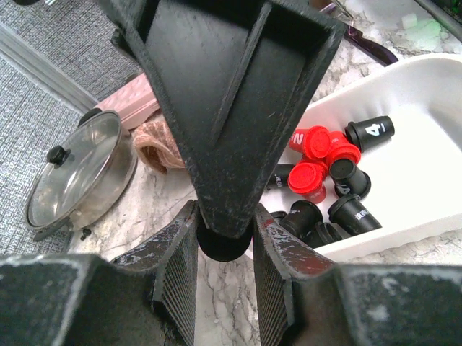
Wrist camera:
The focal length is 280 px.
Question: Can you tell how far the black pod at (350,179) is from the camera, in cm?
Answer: 26.8

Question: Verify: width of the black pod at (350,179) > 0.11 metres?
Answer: No.

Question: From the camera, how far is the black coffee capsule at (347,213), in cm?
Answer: 25.9

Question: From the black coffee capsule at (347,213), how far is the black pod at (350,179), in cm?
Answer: 3.2

